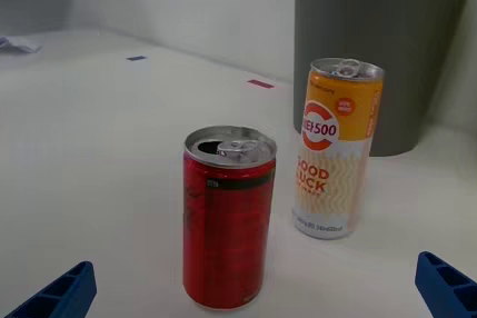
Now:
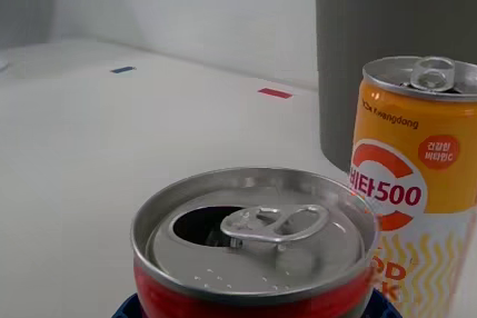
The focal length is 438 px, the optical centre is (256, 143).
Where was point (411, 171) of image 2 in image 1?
[331, 117]
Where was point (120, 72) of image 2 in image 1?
[134, 60]
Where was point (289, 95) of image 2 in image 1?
[271, 85]
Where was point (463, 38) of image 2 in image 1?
[388, 50]
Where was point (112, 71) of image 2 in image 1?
[127, 59]
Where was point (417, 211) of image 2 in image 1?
[334, 139]
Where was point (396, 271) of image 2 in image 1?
[324, 174]
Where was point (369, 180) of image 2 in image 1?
[311, 123]
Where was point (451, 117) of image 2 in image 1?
[351, 88]
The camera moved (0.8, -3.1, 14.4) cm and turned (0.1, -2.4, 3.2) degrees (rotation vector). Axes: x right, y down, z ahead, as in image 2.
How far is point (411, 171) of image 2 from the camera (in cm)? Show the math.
Same point in image 1: (331, 117)
Lens distortion: small
Without the rotation = (331, 117) rotated by (-0.1, 2.4, -3.2) degrees = (348, 113)
Disparity in x = 348 - 411 = -63 px
Pixels from centre = 348 - 256 = 92 px
Depth = (focal length * move right - pixels from centre * move ahead) / disparity = (438 * 0.8 - 92 * 14.4) / (-63) = (350.4 - 1324.8) / (-63) = -974.4 / (-63) = 15.5 cm
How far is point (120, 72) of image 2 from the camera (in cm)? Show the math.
Same point in image 1: (134, 60)
Lens distortion: small
Without the rotation = (134, 60) rotated by (-0.1, 2.4, -3.2) degrees = (149, 68)
Disparity in x = 149 - 120 = 29 px
Pixels from centre = 149 - 256 = -107 px
Depth = (focal length * move right - pixels from centre * move ahead) / disparity = (438 * 0.8 - (-107) * 14.4) / 29 = (350.4 - (-1540.8)) / 29 = 1891.2 / 29 = 65.2 cm
